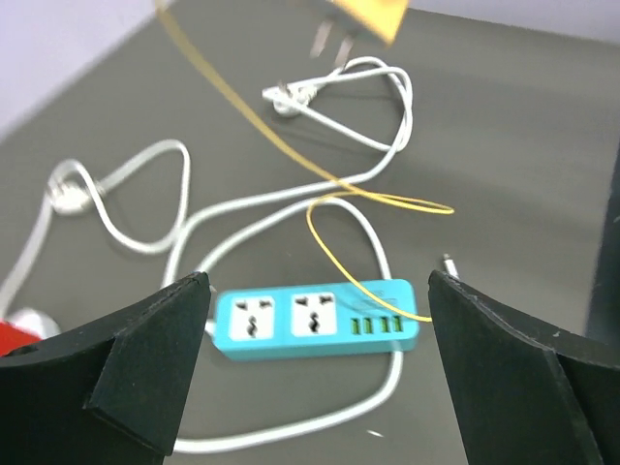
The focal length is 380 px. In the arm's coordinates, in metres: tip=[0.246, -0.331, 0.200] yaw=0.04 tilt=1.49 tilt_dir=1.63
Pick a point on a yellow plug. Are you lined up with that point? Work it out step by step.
Yellow plug: pixel (373, 18)
Spot straight below the gripper: (353, 391)
Offset right in the image ≈ 0.030 m
Offset up in the image ≈ 0.069 m
Image right, in the arm's axes = (cos(yaw), sin(yaw)) = (cos(0.04), sin(0.04)) = (0.999, 0.040)
Image up, in the arm's axes = (-sin(yaw), cos(yaw)) = (-0.040, 0.999)
Move = offset right * image right + offset up * image up = 0.030 * (0.999, 0.040) + 0.069 * (-0.040, 0.999) = (0.027, 0.070) m
New position = tip + move = (0.246, -0.331) + (0.027, 0.070) = (0.273, -0.261) m
Length of the move = sqrt(0.027^2 + 0.070^2) = 0.075 m
Lined up (within 0.02 m)? 0.075 >= 0.02, so no
